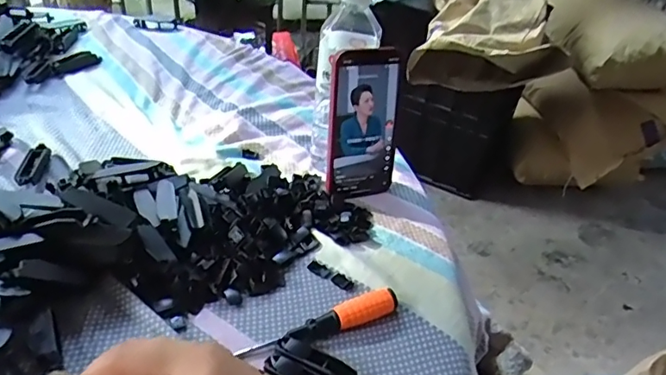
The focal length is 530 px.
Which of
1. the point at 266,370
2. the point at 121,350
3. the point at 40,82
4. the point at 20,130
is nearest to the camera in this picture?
the point at 121,350

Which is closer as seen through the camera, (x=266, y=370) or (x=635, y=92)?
(x=266, y=370)

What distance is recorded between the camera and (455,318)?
458 mm

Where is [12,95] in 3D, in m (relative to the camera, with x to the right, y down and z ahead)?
(-0.430, -0.123, 0.707)

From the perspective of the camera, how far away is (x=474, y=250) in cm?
180.9

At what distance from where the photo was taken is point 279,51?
266.3 cm

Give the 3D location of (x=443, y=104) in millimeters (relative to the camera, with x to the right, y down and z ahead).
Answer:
(408, -306, 1939)

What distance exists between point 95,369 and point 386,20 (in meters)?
1.937

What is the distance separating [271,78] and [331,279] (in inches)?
16.40

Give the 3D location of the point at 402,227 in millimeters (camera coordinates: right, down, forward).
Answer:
(73, 42, 552)

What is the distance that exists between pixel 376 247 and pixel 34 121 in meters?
0.454

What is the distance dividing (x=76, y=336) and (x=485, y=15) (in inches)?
58.69

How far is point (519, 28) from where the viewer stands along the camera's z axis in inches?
63.50

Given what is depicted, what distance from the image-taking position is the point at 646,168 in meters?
2.284

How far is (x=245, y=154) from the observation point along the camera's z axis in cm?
63.1

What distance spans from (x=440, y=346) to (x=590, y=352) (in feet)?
4.178

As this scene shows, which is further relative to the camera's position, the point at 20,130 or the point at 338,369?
the point at 20,130

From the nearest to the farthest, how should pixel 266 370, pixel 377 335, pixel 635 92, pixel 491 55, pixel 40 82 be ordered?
pixel 266 370
pixel 377 335
pixel 40 82
pixel 491 55
pixel 635 92

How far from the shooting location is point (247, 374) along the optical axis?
10.72 inches

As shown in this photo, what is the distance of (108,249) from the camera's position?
44.4cm

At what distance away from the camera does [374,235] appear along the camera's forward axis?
540mm

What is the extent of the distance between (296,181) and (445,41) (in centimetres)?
99.1

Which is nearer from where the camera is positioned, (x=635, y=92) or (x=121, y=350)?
(x=121, y=350)
